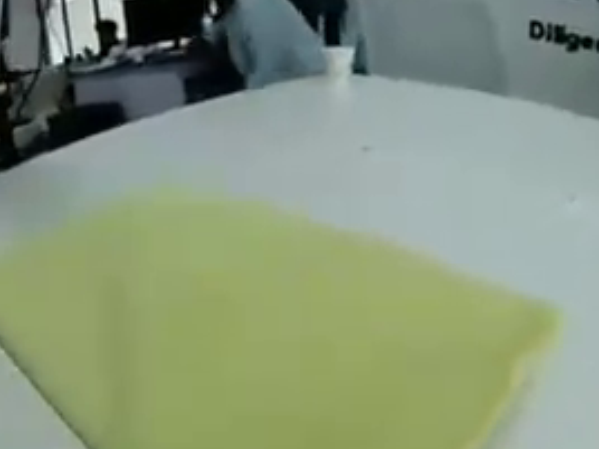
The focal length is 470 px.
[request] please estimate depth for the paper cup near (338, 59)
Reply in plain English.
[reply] 101.1 centimeters, roughly.
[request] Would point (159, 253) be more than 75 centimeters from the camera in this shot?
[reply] no
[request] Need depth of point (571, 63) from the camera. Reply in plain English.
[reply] 213.9 centimeters or so.
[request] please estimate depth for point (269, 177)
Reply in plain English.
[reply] About 46.8 centimeters from the camera.
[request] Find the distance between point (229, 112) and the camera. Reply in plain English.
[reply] The camera is 79.3 centimeters from point (229, 112).
